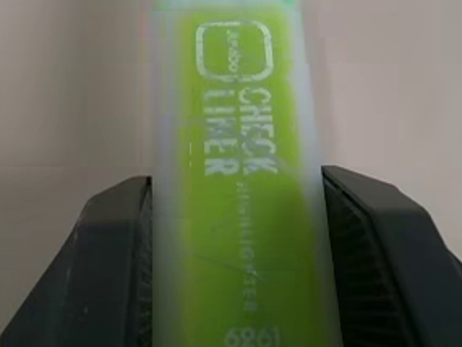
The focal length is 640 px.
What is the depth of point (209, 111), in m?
0.089
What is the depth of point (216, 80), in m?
0.091
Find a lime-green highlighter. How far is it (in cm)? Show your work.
Pixel: (234, 174)
Endpoints: (159, 173), (319, 167)
Apparent span = sqrt((319 - 159)^2 + (173 - 167)^2) = 160 px
Real span ≈ 2.1 cm
Depth = focal length * real span / apparent span = 640 * 2.1 / 160 = 8.4 cm
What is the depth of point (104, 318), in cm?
6.1
